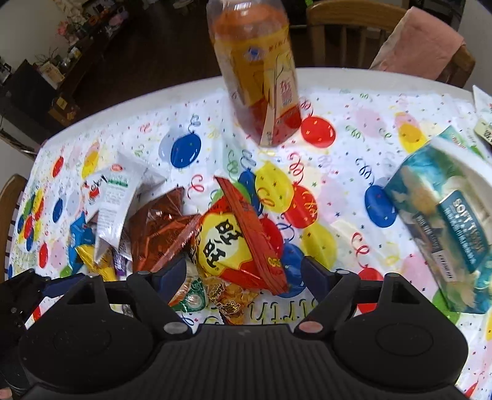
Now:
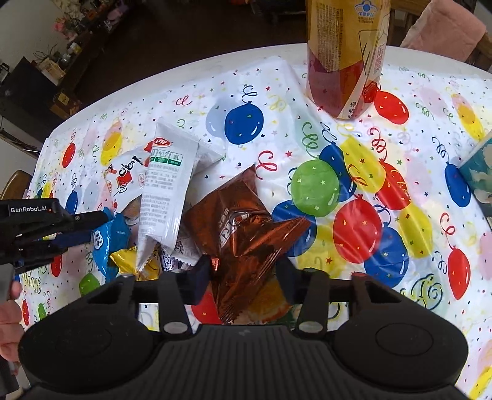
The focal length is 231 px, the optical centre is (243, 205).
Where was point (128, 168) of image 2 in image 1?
[97, 184]
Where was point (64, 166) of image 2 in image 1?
[53, 176]
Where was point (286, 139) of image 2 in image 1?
[215, 165]
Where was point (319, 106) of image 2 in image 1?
[248, 134]
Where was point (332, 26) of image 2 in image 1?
[232, 72]
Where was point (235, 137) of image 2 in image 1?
[177, 162]
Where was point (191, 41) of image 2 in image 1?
[186, 53]
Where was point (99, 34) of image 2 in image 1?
[100, 41]
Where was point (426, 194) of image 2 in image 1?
[337, 214]
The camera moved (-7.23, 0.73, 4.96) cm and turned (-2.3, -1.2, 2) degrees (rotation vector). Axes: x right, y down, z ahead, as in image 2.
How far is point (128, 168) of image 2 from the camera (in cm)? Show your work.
Match in image 1: (97, 184)
Lens distortion: too large to triangulate
Depth by eye ≈ 22.4 cm
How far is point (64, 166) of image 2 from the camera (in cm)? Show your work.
Match in image 1: (53, 176)
Lens distortion: too large to triangulate
Depth by eye ≈ 31.6 cm
